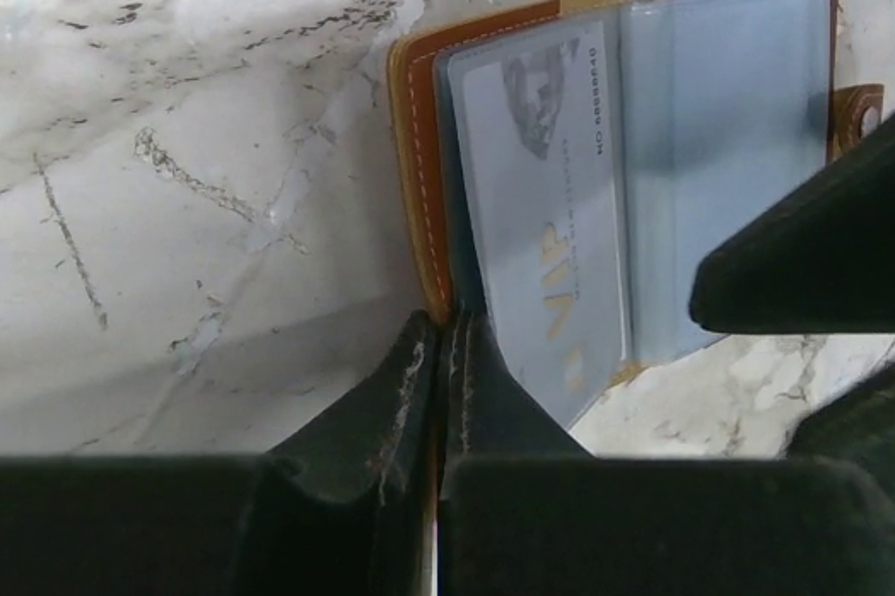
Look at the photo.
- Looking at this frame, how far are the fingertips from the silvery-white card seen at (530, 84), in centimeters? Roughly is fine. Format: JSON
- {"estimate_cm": 5}
